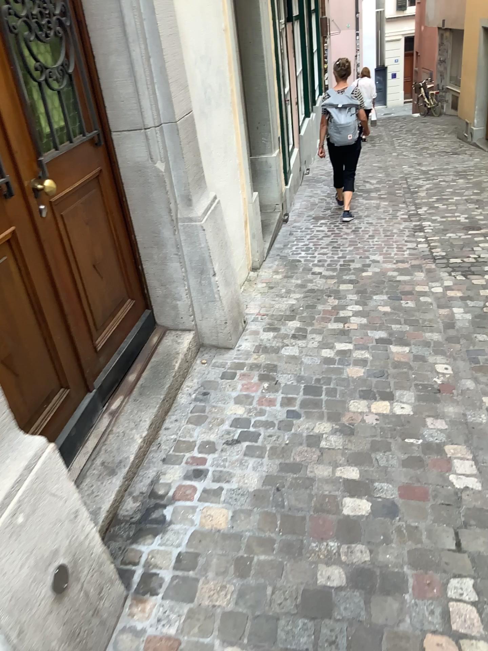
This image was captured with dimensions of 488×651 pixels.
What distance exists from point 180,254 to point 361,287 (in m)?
1.61

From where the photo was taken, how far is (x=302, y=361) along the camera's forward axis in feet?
9.75

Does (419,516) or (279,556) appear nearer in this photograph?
(279,556)

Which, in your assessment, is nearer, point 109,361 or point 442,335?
point 109,361

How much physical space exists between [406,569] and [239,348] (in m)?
1.63

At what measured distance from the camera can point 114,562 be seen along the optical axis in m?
1.82

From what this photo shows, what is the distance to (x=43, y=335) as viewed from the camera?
80.2 inches

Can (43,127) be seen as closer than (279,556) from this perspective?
No

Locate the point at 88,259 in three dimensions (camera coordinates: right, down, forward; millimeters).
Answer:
(-686, -263, 2410)

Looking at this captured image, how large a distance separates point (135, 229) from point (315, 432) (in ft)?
4.56

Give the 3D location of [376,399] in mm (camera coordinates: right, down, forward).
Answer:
(642, 389, 2604)

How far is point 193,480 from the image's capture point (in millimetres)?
2170

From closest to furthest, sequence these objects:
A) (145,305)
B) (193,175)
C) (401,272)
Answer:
(193,175) < (145,305) < (401,272)

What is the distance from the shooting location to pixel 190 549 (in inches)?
73.1

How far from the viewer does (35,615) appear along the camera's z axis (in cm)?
129

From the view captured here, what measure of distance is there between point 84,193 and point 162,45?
0.79 metres

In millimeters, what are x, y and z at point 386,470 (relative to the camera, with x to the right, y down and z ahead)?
(568, 602, 2141)

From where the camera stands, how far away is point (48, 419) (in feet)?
6.84

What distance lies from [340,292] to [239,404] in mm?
1580

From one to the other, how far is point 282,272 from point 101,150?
2.14m

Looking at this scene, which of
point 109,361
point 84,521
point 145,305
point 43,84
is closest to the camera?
point 84,521

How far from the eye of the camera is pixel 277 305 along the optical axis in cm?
373

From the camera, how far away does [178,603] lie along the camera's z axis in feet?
5.48
